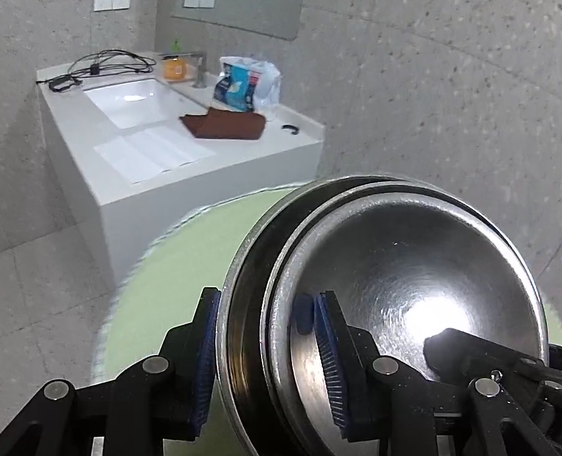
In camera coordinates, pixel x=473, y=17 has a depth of 49.8 centimeters.
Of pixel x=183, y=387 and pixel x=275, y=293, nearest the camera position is pixel x=183, y=387.
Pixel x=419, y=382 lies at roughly 6.8 centimeters from the camera.
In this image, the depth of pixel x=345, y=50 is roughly 75.0 centimeters.
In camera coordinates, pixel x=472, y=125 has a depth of 59.9 centimeters.
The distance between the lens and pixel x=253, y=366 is 9.7 centimeters.
